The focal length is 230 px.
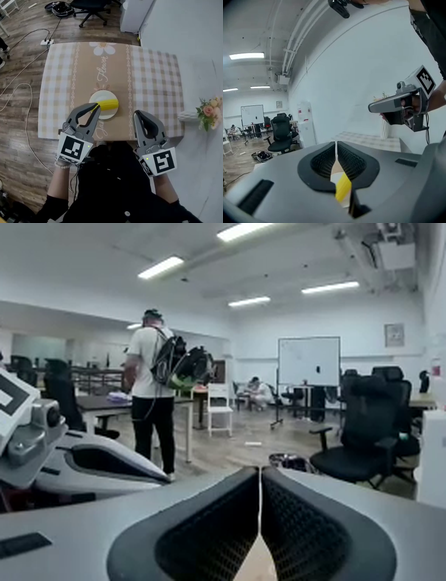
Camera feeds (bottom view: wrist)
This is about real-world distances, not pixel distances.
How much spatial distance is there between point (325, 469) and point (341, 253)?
2863mm

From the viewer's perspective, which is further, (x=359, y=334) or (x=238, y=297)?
(x=238, y=297)

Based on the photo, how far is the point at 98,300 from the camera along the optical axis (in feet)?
11.349

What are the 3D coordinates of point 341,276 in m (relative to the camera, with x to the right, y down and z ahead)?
(1.826, -1.943, 3.036)

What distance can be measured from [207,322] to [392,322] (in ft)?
10.675

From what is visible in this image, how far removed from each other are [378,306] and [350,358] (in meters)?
1.009

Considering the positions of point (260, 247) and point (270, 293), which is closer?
point (260, 247)

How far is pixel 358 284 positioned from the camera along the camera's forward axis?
287.7 centimetres

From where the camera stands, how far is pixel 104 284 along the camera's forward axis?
344.9cm

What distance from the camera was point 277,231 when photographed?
2314 mm

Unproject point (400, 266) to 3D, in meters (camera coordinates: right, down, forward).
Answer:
(2.069, -1.561, 1.974)

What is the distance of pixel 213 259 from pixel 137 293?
1.482m

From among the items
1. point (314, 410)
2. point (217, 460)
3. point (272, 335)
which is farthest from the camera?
point (272, 335)

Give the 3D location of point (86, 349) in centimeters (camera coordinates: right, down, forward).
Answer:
(-245.4, -83.2, 397.6)

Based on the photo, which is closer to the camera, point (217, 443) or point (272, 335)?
point (217, 443)

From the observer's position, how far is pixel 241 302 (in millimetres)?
4029

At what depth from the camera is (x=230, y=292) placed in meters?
4.156

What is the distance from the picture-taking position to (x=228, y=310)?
14.194 ft

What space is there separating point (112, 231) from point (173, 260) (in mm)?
1058

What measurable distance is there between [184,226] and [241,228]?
1151 mm

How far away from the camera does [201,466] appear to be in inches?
91.35

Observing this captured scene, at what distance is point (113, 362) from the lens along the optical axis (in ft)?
14.437

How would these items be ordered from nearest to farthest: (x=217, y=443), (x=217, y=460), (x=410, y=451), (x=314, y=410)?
(x=410, y=451) < (x=217, y=460) < (x=217, y=443) < (x=314, y=410)
